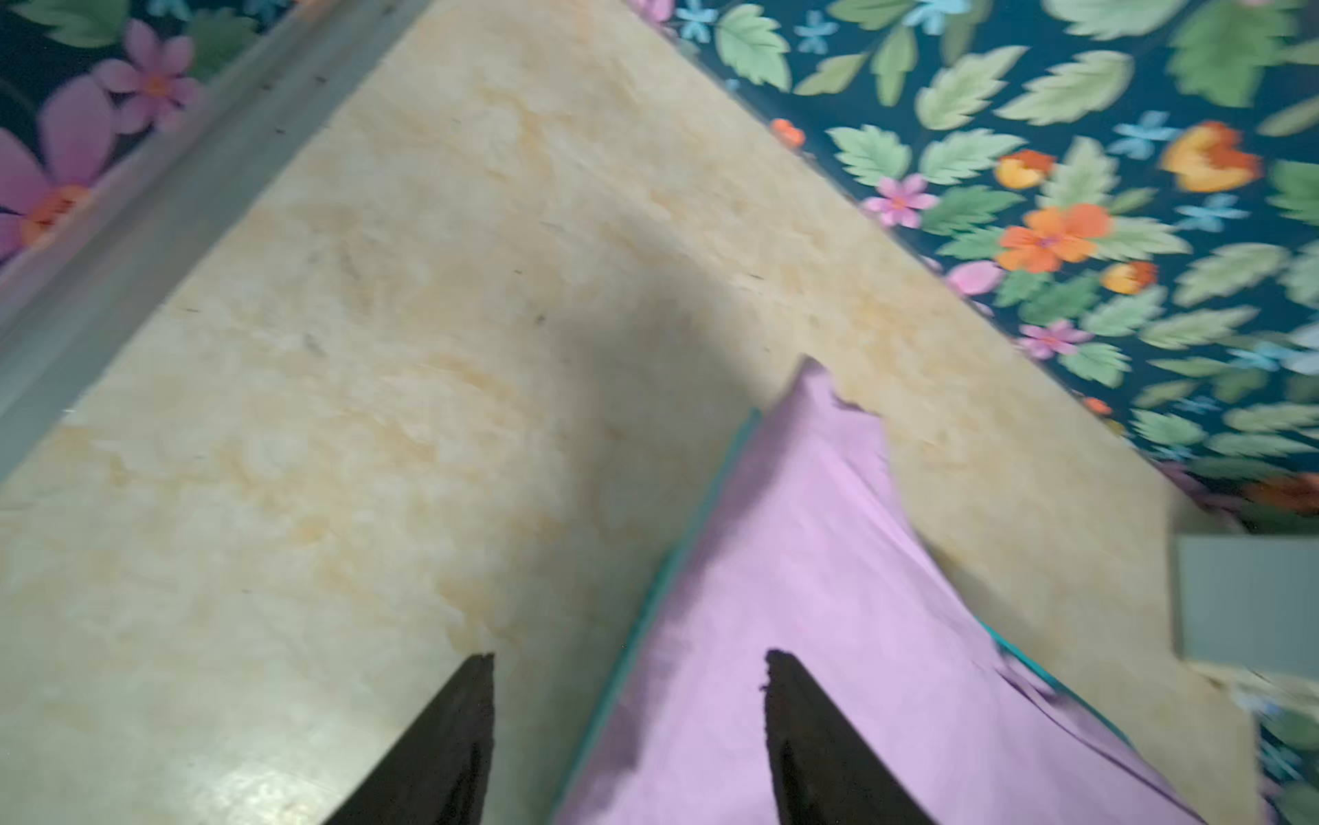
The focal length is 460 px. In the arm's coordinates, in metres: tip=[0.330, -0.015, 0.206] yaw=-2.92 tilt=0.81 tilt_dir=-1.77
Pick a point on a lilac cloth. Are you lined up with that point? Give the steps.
Lilac cloth: pixel (808, 574)
Spot straight below the gripper: (512, 591)
Error right in the image: about 0.098 m
Error up in the image: about 0.013 m
Image right, in the arm's axes = (cos(yaw), sin(yaw)) = (cos(-2.92), sin(-2.92)) = (-0.976, -0.220)
Image up, in the arm's axes = (-sin(yaw), cos(yaw)) = (0.220, -0.976)
Move = error right * image right + error up * image up = 0.098 * (-0.976, -0.220) + 0.013 * (0.220, -0.976) = (-0.093, -0.034) m
New position = tip + move = (0.330, -0.015) + (-0.093, -0.034) = (0.237, -0.049) m
Distance to move = sqrt((-0.093)^2 + (-0.034)^2) = 0.099 m
Lined up (within 0.02 m)? 0.099 >= 0.02, so no
